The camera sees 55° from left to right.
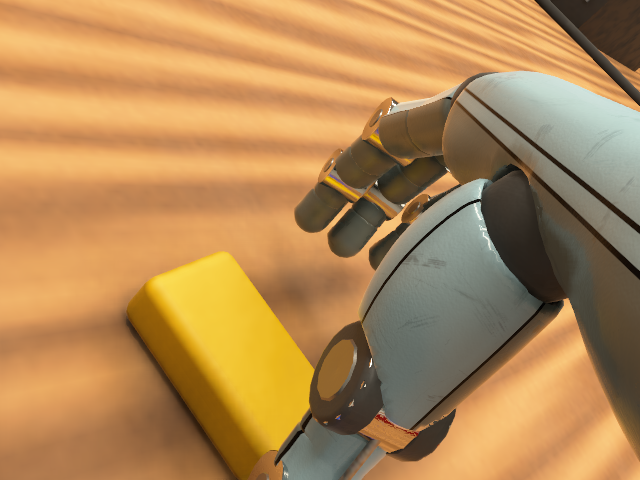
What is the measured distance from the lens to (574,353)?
39.7cm

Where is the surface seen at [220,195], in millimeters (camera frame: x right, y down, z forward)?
(-43, -19, 266)

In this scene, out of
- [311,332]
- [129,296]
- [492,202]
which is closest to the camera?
[492,202]

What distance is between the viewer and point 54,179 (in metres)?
0.215

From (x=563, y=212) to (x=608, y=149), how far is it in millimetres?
11

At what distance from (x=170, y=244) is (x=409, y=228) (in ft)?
0.443

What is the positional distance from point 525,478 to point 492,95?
0.718 ft

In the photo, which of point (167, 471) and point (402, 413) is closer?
point (402, 413)

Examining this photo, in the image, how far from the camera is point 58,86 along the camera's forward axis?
0.243 metres

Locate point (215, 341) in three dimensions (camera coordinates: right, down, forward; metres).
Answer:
(-0.032, 0.031, 0.189)

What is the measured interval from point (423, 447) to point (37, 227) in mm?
143

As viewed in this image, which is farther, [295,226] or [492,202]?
[295,226]

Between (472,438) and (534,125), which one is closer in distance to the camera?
(534,125)

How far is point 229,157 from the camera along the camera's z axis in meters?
0.286

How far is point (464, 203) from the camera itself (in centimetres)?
10.9

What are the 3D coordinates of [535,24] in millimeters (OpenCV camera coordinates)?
(383, -383, 1084)

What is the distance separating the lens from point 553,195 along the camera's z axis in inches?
3.72

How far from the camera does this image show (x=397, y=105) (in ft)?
0.661

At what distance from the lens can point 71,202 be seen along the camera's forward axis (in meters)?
0.213

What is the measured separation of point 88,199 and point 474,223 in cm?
15.8

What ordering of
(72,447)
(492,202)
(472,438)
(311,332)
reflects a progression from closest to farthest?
(492,202) < (72,447) < (311,332) < (472,438)

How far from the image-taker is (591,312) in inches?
3.04

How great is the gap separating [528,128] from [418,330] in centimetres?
4.1
